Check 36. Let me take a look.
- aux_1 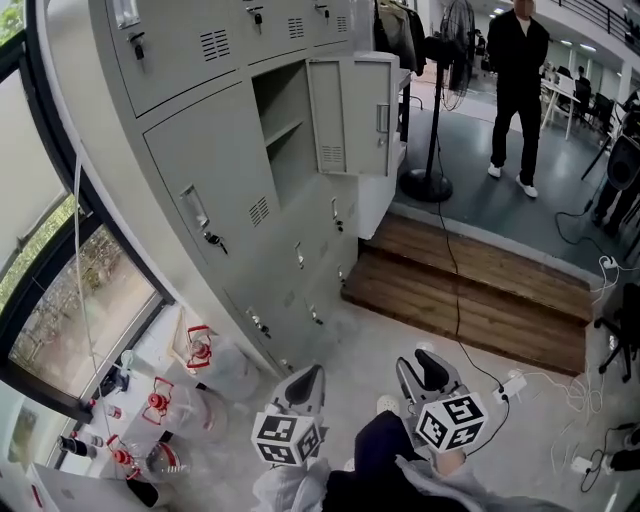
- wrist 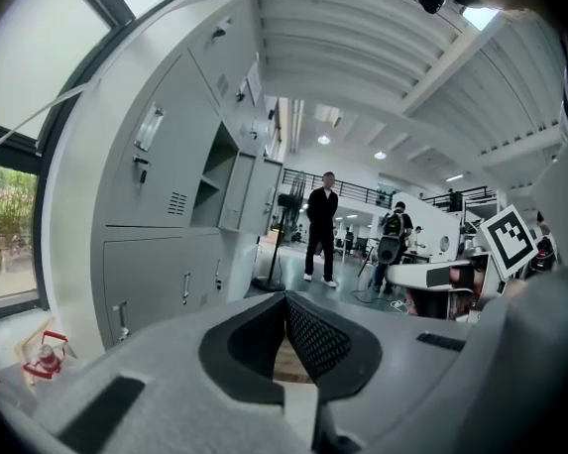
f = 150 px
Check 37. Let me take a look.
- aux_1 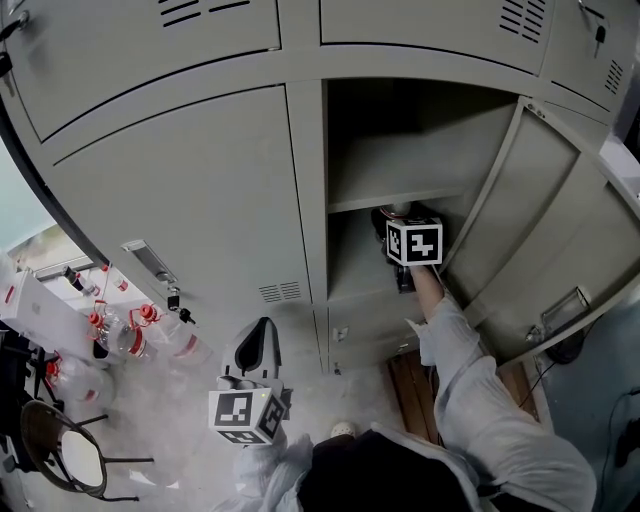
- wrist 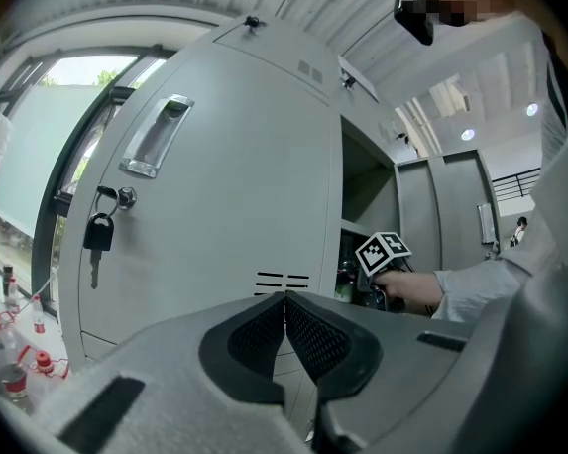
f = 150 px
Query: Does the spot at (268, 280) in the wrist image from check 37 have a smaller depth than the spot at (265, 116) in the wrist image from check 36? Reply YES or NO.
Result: YES
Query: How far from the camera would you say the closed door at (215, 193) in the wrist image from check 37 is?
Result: 13.6 cm
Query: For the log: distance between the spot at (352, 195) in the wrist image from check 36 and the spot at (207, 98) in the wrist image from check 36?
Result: 605.7 cm
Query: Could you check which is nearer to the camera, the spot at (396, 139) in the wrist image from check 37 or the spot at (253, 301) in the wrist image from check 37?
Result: the spot at (253, 301) in the wrist image from check 37
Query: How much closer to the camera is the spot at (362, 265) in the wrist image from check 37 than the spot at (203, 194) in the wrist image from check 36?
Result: 44.3 cm
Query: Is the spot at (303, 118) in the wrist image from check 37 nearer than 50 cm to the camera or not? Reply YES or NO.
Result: YES
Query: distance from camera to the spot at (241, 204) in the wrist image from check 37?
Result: 14.8 cm
